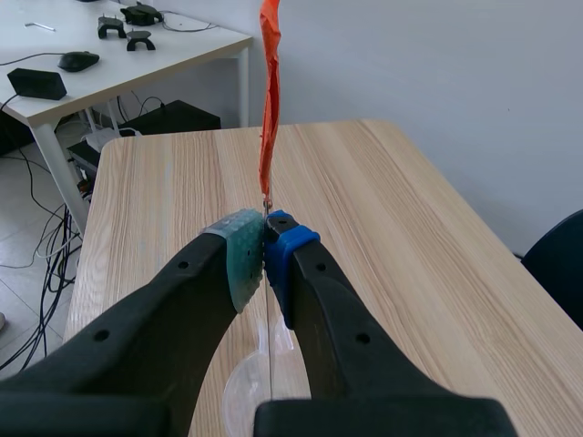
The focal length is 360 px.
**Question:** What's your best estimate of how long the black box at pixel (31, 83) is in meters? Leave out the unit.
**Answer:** 0.111

